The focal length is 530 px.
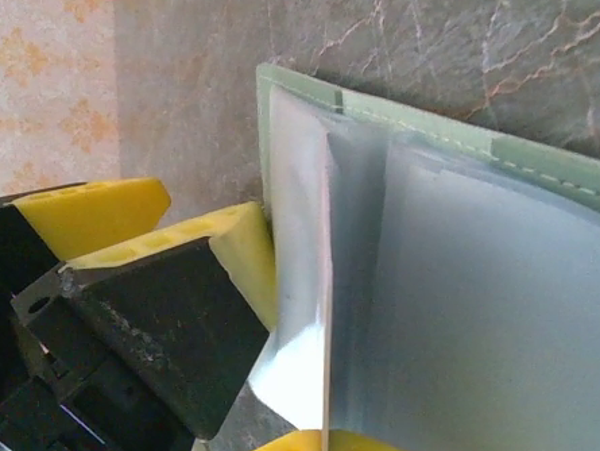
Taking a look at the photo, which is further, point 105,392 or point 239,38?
point 239,38

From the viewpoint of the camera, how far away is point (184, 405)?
14.1cm

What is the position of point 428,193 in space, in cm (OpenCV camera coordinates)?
(2.2, -0.5, 9.1)

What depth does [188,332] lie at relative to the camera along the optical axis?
13.9cm

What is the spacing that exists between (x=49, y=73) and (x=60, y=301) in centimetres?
55.5

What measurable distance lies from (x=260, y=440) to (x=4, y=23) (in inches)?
21.80

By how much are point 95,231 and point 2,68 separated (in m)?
0.44

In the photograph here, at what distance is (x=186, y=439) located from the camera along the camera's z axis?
15.0 cm

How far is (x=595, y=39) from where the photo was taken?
0.225ft

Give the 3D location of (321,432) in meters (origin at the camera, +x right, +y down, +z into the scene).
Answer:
(0.004, 0.034, 0.084)

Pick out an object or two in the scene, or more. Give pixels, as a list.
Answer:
- thin white credit card (325, 301)

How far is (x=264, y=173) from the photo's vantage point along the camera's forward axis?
0.17 meters

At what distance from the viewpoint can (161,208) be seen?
0.831 feet

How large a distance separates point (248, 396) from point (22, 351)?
9.4 cm

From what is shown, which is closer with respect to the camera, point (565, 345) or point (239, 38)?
point (565, 345)

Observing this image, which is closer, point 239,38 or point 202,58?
point 239,38

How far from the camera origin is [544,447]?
0.07 m

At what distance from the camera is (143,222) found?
25.0cm
